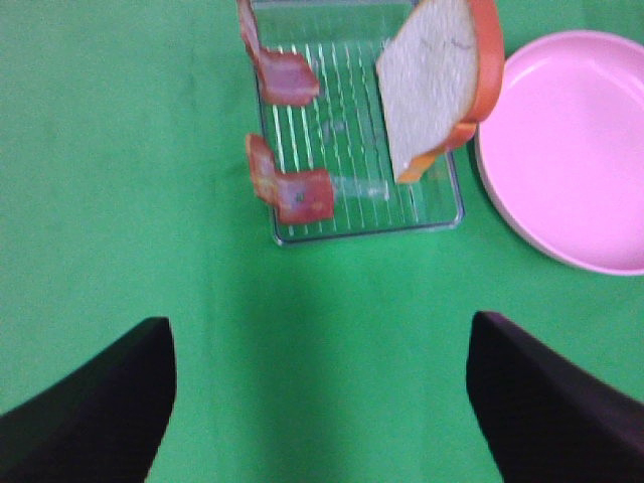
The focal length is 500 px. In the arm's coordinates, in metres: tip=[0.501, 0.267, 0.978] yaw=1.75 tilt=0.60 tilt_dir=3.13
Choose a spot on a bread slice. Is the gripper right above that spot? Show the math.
Bread slice: pixel (439, 69)
Spot straight below the gripper: (266, 338)
Error right in the picture ≈ 0.102 m
Error up in the picture ≈ 0.174 m
Picture right, in the arm's axes = (cos(yaw), sin(yaw)) = (cos(1.75), sin(1.75)) = (-0.178, 0.984)
Picture up, in the arm's axes = (-sin(yaw), cos(yaw)) = (-0.984, -0.178)
Move = error right * picture right + error up * picture up = 0.102 * (-0.178, 0.984) + 0.174 * (-0.984, -0.178) = (-0.189, 0.069) m
Goal = tip + move = (0.501, 0.267) + (-0.189, 0.069) = (0.312, 0.336) m
Length of the move = sqrt((-0.189)^2 + 0.069^2) = 0.201 m
Lined up (within 0.02 m)? 0.201 >= 0.02, so no
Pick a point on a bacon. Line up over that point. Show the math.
Bacon: pixel (289, 83)
Spot straight below the gripper: (266, 338)
Error right in the picture ≈ 0.011 m
Error up in the picture ≈ 0.204 m
Picture right, in the arm's axes = (cos(yaw), sin(yaw)) = (cos(1.75), sin(1.75)) = (-0.178, 0.984)
Picture up, in the arm's axes = (-sin(yaw), cos(yaw)) = (-0.984, -0.178)
Move = error right * picture right + error up * picture up = 0.011 * (-0.178, 0.984) + 0.204 * (-0.984, -0.178) = (-0.203, -0.025) m
Goal = tip + move = (0.501, 0.267) + (-0.203, -0.025) = (0.298, 0.242) m
Length of the move = sqrt((-0.203)^2 + (-0.025)^2) = 0.205 m
Already lined up (within 0.02 m)? 0.205 >= 0.02, so no
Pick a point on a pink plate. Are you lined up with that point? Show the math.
Pink plate: pixel (559, 141)
Spot straight below the gripper: (266, 338)
Error right in the picture ≈ 0.245 m
Error up in the picture ≈ 0.168 m
Picture right, in the arm's axes = (cos(yaw), sin(yaw)) = (cos(1.75), sin(1.75)) = (-0.178, 0.984)
Picture up, in the arm's axes = (-sin(yaw), cos(yaw)) = (-0.984, -0.178)
Move = error right * picture right + error up * picture up = 0.245 * (-0.178, 0.984) + 0.168 * (-0.984, -0.178) = (-0.209, 0.211) m
Goal = tip + move = (0.501, 0.267) + (-0.209, 0.211) = (0.292, 0.478) m
Length of the move = sqrt((-0.209)^2 + 0.211^2) = 0.297 m
Lined up (within 0.02 m)? 0.297 >= 0.02, so no
